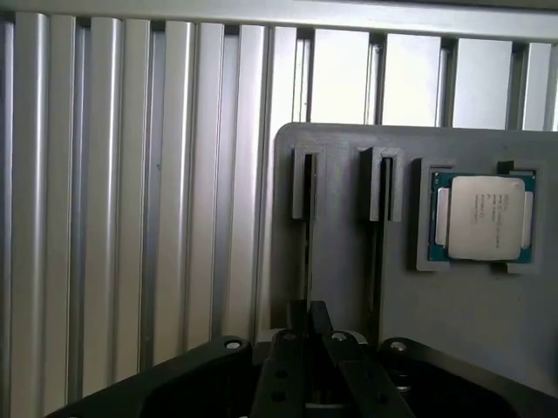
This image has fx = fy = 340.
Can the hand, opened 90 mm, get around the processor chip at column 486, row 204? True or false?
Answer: True
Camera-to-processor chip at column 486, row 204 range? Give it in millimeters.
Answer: ~169 mm
